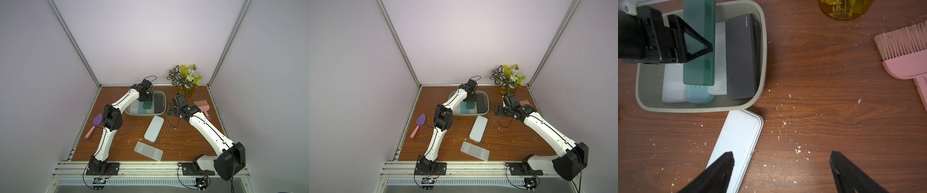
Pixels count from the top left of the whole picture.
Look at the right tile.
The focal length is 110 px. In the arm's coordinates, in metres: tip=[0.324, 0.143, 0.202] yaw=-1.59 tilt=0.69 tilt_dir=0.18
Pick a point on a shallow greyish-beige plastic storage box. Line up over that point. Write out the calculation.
Shallow greyish-beige plastic storage box: at (693, 109)
Where the gripper would land: (787, 135)
Gap right in the picture ≈ -0.211 m
Gap up in the picture ≈ 0.055 m
Picture right, in the arm's axes = (cos(yaw), sin(yaw)) = (cos(-1.59), sin(-1.59)) = (-0.019, -1.000)
Picture up, in the arm's axes = (-sin(yaw), cos(yaw)) = (1.000, -0.019)
Move = gap right × picture right + gap up × picture up = -0.211 × (-0.019, -1.000) + 0.055 × (1.000, -0.019) = (0.059, 0.210) m
Goal = tip + move = (0.324, 0.143) + (0.059, 0.210) = (0.383, 0.353) m
Distance to move = √(0.059² + 0.210²) = 0.218 m
Lined up already (within 0.02 m)? 0.218 ≥ 0.02, so no
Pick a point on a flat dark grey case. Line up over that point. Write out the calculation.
Flat dark grey case: at (740, 58)
Where the gripper would land: (787, 135)
Gap right in the picture ≈ -0.109 m
Gap up in the picture ≈ 0.172 m
Picture right, in the arm's axes = (cos(yaw), sin(yaw)) = (cos(-1.59), sin(-1.59)) = (-0.019, -1.000)
Picture up, in the arm's axes = (-sin(yaw), cos(yaw)) = (1.000, -0.019)
Move = gap right × picture right + gap up × picture up = -0.109 × (-0.019, -1.000) + 0.172 × (1.000, -0.019) = (0.174, 0.106) m
Goal = tip + move = (0.324, 0.143) + (0.174, 0.106) = (0.498, 0.249) m
Distance to move = √(0.174² + 0.106²) = 0.204 m
Lined up already (within 0.02 m)? 0.204 ≥ 0.02, so no
